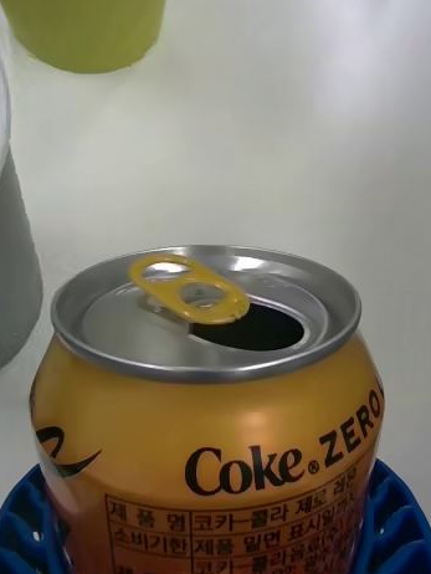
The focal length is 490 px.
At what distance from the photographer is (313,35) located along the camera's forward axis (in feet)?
1.83

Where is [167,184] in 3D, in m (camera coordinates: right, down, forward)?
(-0.046, -0.098, 0.466)

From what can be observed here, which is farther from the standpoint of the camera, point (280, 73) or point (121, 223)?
point (280, 73)

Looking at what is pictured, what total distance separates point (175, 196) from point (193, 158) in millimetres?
47

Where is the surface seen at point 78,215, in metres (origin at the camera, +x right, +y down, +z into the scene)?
(-0.124, -0.065, 0.441)

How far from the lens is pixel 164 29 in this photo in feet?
1.73

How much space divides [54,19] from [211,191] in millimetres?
203

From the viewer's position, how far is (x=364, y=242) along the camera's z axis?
0.48 m

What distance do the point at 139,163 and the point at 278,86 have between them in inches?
7.08

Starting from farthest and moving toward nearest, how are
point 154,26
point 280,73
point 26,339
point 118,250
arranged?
point 280,73
point 154,26
point 118,250
point 26,339

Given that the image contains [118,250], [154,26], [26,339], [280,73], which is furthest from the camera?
[280,73]

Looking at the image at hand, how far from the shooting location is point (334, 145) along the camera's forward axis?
512 mm

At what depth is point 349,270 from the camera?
465 millimetres

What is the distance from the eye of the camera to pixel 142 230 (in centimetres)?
44.6

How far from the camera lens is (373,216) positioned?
490 mm

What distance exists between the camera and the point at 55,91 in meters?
0.48

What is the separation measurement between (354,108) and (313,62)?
7.1cm

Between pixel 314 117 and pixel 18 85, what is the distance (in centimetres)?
30.3

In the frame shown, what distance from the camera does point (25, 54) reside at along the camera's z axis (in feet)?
1.61

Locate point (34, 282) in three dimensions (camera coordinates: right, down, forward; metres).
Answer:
(-0.132, -0.003, 0.355)

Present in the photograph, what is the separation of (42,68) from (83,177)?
13.0 cm

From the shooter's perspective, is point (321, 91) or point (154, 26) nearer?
point (154, 26)

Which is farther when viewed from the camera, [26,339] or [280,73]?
[280,73]
